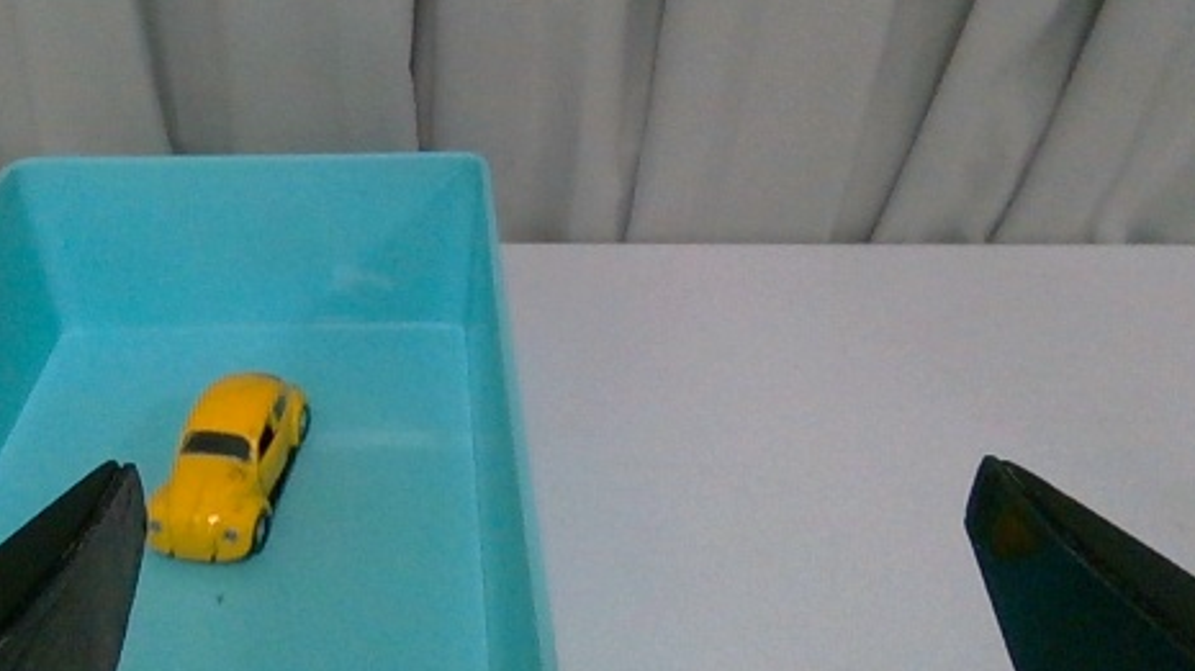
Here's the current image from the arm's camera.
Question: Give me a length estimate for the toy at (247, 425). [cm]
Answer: 8.3 cm.

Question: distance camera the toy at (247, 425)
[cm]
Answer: 41.8 cm.

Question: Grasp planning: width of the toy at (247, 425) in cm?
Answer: 4.4 cm.

